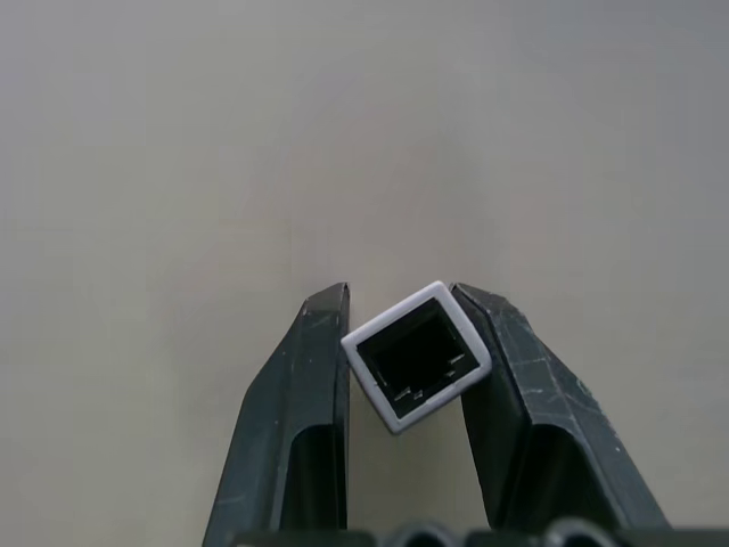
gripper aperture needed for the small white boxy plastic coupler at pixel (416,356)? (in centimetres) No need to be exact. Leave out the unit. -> 2
